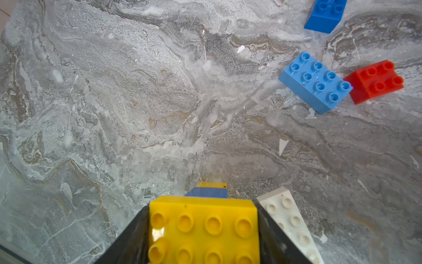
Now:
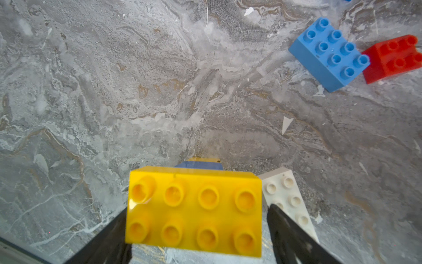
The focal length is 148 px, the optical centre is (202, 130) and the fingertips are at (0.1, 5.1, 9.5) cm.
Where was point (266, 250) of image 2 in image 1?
out of view
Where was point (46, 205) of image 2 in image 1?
[69, 229]
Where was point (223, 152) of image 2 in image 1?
[225, 174]
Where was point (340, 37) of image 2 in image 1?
[322, 67]
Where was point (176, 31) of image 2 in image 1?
[180, 70]
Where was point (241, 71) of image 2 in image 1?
[237, 100]
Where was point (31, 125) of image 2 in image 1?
[60, 157]
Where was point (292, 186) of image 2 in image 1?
[291, 206]
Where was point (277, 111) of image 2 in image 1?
[273, 134]
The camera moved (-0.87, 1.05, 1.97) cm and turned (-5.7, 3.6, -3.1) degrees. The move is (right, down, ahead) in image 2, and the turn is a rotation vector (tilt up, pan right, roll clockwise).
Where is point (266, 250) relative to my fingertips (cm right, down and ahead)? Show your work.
In image 1: out of view, so can't triangulate
Depth by eye ~ 15.1 cm
Right of the camera ~ 6.6 cm
Down from the camera ~ 11.5 cm
From the fingertips = (right, down, depth) - fingertips = (6.6, 11.5, 15.1) - (0.1, 5.1, 9.5) = (6.5, 6.4, 5.6) cm
Between the fingers? no
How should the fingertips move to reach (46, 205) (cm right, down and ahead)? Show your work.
In image 1: (69, 229)
Lens distortion: small
Without the rotation = (69, 229) rotated by (5.7, -3.6, 3.1) degrees = (55, 207)
Parallax in x = 55 - 46 = 9 px, too small to triangulate
Depth by eye ~ 17.8 cm
Right of the camera ~ -18.9 cm
Down from the camera ~ 8.5 cm
From the fingertips = (right, down, depth) - fingertips = (-18.9, 8.5, 17.8) - (0.1, 5.1, 9.5) = (-19.0, 3.4, 8.3) cm
Between the fingers? no
